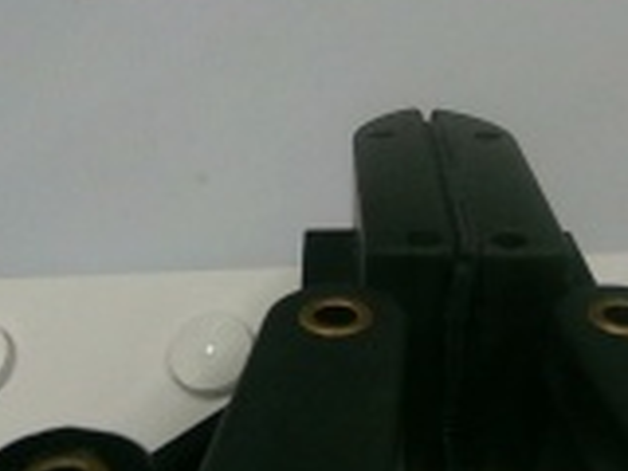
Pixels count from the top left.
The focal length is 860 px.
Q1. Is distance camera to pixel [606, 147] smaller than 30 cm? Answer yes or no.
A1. yes

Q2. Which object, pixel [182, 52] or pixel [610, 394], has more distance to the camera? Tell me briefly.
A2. From the camera's viewpoint, the farther of pixel [182, 52] and pixel [610, 394] is pixel [182, 52].

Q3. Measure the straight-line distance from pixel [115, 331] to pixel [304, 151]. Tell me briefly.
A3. The actual distance between pixel [115, 331] and pixel [304, 151] is close to 7.4 cm.

